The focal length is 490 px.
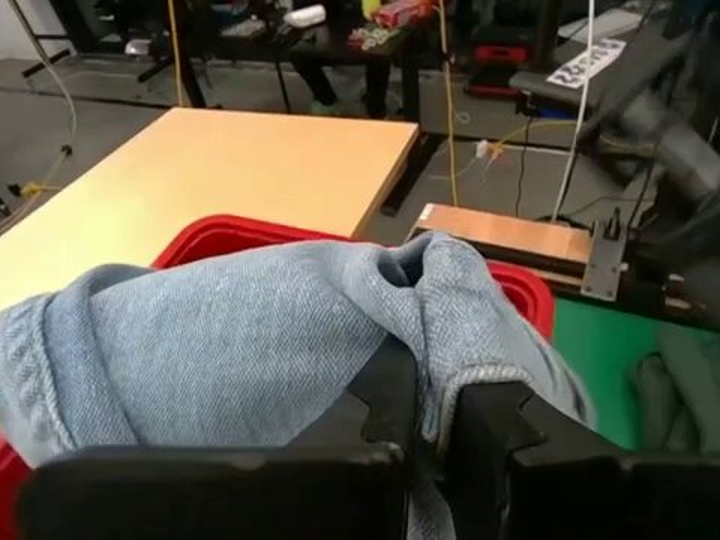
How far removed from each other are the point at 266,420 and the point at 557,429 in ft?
0.253

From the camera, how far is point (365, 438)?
0.062 metres

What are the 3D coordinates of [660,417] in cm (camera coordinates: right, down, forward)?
(37.0, 18.2, 57.8)

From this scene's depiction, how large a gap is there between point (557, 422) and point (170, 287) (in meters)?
0.110

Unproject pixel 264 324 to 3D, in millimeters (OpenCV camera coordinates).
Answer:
(-24, 14, 122)

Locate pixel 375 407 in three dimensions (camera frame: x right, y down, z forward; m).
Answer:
(0.002, 0.020, 0.071)

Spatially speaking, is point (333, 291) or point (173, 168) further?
point (173, 168)

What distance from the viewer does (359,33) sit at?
2091mm

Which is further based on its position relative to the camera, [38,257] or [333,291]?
[38,257]

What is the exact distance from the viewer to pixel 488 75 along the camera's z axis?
3.181m

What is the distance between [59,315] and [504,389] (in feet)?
0.391

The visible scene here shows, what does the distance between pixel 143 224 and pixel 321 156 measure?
0.422m

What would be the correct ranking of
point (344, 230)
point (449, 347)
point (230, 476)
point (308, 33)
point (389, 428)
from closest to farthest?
point (230, 476) < point (389, 428) < point (449, 347) < point (344, 230) < point (308, 33)

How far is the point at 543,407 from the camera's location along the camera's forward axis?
0.069 metres

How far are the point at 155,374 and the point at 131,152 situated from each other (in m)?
1.289

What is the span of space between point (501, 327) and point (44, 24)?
17.832 feet

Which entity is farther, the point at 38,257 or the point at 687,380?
the point at 38,257

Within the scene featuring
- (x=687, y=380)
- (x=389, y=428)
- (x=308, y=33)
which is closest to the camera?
(x=389, y=428)

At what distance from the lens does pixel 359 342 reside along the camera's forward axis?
0.113 metres

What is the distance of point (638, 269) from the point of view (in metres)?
0.739

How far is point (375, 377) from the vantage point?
81 mm

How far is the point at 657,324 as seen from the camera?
68.8 cm

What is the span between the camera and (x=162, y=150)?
4.078ft
